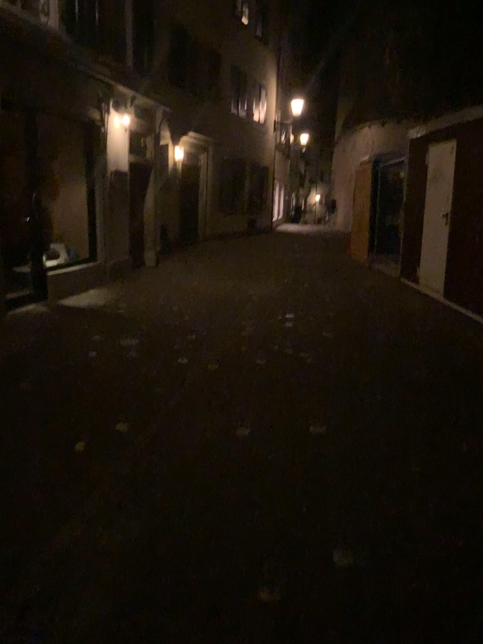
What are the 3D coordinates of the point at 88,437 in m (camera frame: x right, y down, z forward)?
(-0.89, 0.72, 3.13)

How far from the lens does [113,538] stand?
7.51ft

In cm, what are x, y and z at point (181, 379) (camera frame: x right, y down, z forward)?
(-46, 50, 412)

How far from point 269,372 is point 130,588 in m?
2.44

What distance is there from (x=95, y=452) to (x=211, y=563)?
1.10 metres

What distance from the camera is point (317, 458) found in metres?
2.94

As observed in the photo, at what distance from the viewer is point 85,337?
492 centimetres

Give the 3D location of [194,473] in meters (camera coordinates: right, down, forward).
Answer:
(-0.24, 0.82, 2.80)

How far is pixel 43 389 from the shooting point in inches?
146

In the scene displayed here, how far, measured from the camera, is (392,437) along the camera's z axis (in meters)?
3.17

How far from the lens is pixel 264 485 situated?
2672mm

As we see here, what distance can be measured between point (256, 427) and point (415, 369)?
1.68 metres

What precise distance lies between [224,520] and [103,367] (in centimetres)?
215

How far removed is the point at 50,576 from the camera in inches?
81.8

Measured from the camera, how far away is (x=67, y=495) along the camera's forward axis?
258 cm

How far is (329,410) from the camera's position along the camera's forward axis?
3.57 meters
